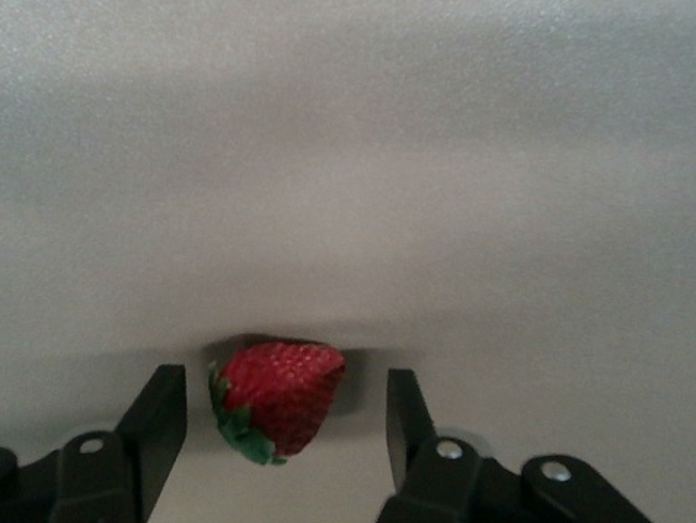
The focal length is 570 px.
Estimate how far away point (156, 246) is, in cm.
15.2
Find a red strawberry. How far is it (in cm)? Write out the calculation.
Pixel: (273, 394)
Edges: (277, 343), (277, 462)
Span in pixels = 462 - 343 = 119 px
Actual span ≈ 3.0 cm
Depth = focal length · actual span / span in pixels = 570 · 3.0 / 119 = 14.4 cm
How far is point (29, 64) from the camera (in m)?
0.14
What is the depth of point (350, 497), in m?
0.18
